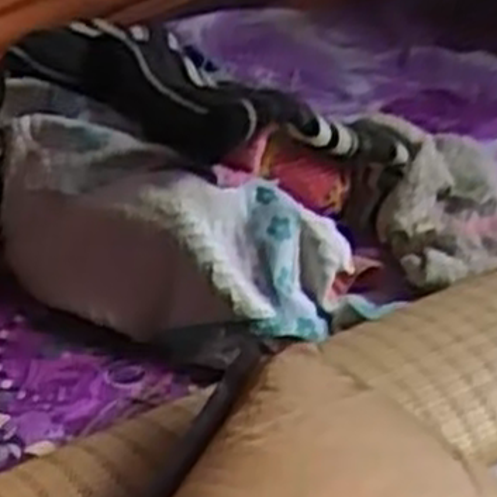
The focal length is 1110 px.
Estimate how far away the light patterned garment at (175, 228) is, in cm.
82.5
